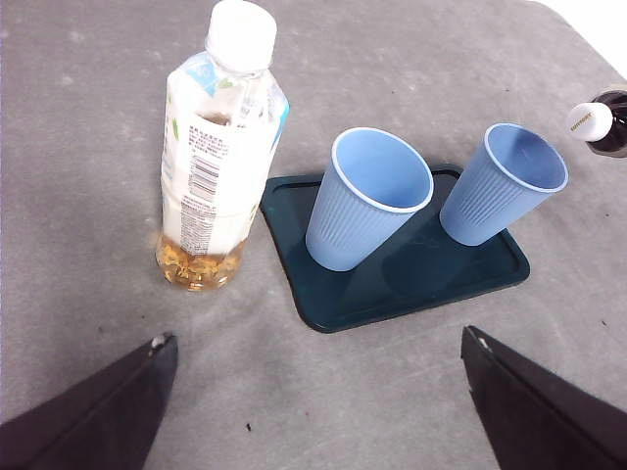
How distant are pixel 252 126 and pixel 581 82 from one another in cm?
78.5

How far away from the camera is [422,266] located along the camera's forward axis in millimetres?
429

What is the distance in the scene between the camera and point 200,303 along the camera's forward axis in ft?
1.123

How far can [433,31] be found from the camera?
71.9 cm

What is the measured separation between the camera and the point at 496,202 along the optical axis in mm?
406

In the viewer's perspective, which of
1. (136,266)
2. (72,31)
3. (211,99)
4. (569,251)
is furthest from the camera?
(569,251)

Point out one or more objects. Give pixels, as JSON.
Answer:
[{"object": "cups", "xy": [367, 196]}]

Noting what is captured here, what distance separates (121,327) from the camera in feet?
1.029

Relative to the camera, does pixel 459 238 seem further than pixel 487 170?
Yes

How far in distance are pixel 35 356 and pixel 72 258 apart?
7.4 centimetres

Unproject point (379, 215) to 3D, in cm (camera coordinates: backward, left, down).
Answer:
(-31.5, -4.2, -1.4)

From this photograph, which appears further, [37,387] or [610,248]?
[610,248]

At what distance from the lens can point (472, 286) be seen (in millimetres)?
434

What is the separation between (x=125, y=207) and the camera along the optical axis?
1.203ft

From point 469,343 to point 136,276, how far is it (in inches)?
11.22

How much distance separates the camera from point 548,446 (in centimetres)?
8.3

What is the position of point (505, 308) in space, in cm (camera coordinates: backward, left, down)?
(-43.9, -18.1, 7.2)

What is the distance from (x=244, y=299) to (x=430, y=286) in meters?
0.176
